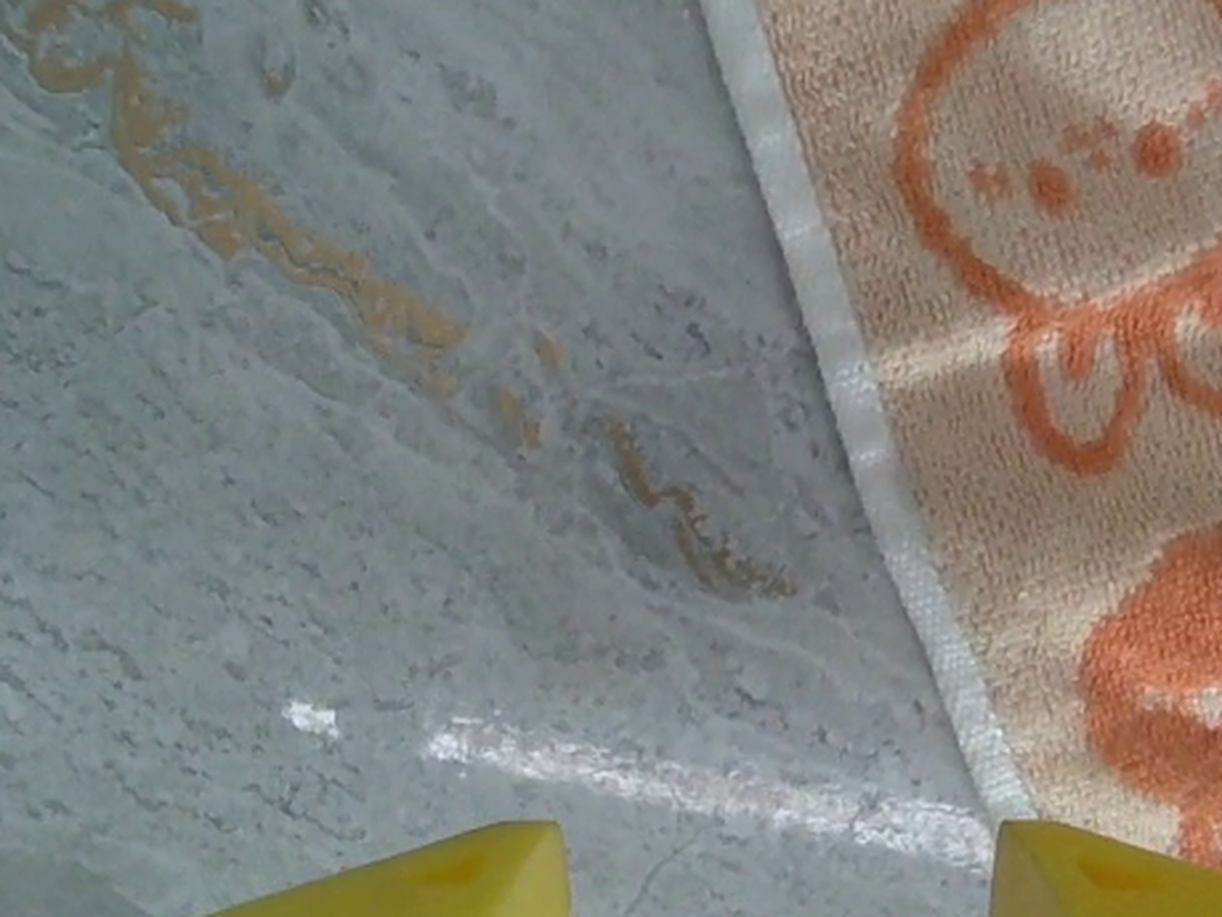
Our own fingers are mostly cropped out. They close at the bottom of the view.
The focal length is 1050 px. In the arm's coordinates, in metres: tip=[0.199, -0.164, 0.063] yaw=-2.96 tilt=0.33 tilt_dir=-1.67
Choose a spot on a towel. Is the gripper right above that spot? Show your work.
Towel: at (1180, 168)
Where the gripper would land: (744, 694)
Offset right in the image ≈ 0.058 m
Offset up in the image ≈ 0.070 m
Image right, in the arm's axes = (cos(yaw), sin(yaw)) = (cos(-2.96), sin(-2.96)) = (-0.984, -0.181)
Image up, in the arm's axes = (-sin(yaw), cos(yaw)) = (0.181, -0.984)
Move = offset right × image right + offset up × image up = 0.058 × (-0.984, -0.181) + 0.070 × (0.181, -0.984) = (-0.044, -0.079) m
Target = tip + move = (0.199, -0.164) + (-0.044, -0.079) = (0.155, -0.243) m
Length of the move = √((-0.044)² + (-0.079)²) = 0.090 m
Lined up (within 0.02 m)? 0.090 ≥ 0.02, so no
